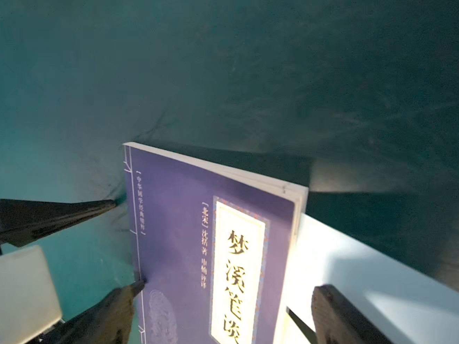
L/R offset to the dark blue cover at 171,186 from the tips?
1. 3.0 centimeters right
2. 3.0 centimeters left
2. 3.0 centimeters left
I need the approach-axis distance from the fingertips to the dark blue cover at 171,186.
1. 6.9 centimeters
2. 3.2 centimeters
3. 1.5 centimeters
1. 6.9 centimeters
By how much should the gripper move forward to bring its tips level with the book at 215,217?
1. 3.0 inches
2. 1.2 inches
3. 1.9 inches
3. 1.9 inches
